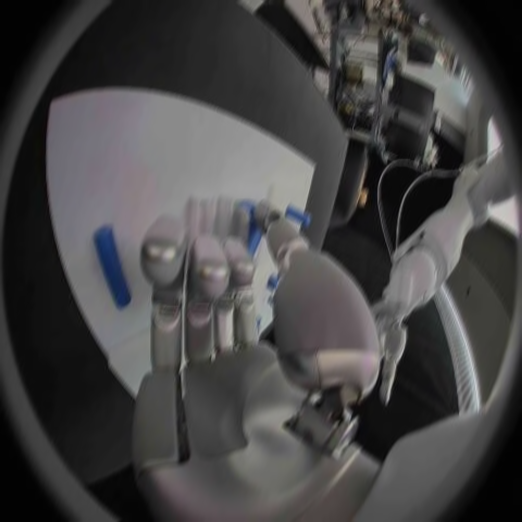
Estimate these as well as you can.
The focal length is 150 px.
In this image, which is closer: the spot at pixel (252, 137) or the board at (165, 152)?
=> The board at (165, 152)
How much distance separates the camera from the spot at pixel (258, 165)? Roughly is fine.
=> Roughly 16 cm
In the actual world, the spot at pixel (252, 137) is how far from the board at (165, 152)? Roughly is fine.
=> Roughly 9 cm
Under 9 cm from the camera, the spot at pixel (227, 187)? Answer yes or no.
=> No
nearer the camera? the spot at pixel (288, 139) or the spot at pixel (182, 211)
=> The spot at pixel (182, 211)
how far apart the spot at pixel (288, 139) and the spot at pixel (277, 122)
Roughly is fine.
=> Roughly 4 cm
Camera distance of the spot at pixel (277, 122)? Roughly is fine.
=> Roughly 16 cm
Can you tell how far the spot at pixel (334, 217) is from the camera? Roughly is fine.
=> Roughly 129 cm
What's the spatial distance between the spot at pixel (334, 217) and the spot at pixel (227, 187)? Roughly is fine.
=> Roughly 141 cm
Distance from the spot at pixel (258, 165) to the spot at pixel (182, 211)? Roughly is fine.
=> Roughly 10 cm
